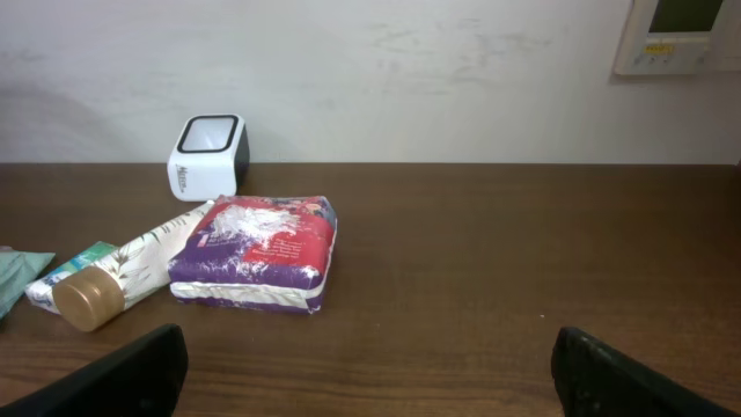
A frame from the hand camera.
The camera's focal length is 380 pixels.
(1) How far does the TCP still need to travel forward to reach the level of the teal tissue packet at 21,264?
Solution: Roughly 24.3cm ahead of the tips.
(2) Is the teal tissue packet at 21,264 on the left or right of the gripper as seen in the photo?
Solution: I'd say left.
